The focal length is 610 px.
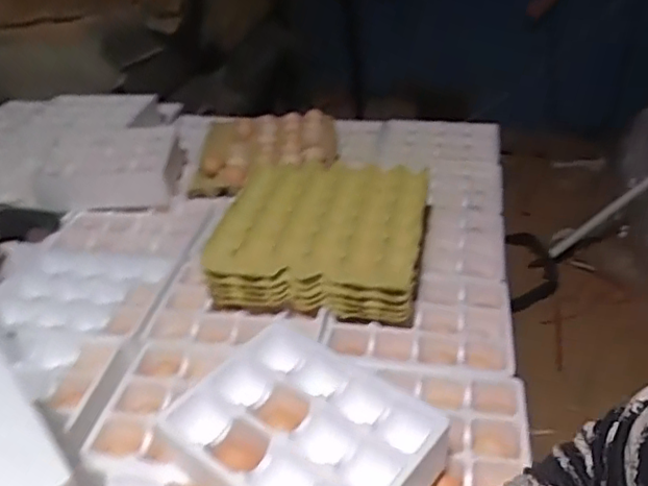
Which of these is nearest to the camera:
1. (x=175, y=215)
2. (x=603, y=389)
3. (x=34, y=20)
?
(x=175, y=215)

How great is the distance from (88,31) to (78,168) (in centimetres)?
46.5

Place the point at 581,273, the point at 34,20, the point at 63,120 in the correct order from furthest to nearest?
the point at 581,273 > the point at 34,20 > the point at 63,120

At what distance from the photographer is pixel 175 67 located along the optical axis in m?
1.833

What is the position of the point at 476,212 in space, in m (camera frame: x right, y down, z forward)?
(0.262, -0.053, 1.054)

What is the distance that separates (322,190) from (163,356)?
1.122 ft

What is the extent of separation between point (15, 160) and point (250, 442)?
90.9 cm

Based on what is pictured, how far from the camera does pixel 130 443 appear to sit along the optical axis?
0.709 m

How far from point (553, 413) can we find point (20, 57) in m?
1.812

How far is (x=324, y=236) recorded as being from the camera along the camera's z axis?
831 millimetres

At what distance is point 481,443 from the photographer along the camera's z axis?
69.3cm

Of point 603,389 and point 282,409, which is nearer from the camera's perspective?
point 282,409

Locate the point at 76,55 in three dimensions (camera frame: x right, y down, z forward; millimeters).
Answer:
(-572, -433, 1421)

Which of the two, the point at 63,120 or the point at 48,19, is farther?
the point at 48,19

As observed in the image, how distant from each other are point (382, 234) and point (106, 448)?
0.432 meters

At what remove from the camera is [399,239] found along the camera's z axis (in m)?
0.825

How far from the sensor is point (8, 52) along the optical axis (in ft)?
4.976

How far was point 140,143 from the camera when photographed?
115.0 cm

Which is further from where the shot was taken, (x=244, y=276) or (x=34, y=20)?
(x=34, y=20)

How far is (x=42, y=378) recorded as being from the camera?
2.483 ft

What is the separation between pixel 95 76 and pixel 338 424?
1131 mm

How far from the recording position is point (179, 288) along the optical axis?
89.9cm

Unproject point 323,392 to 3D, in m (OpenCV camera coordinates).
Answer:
(-0.001, 0.163, 0.671)
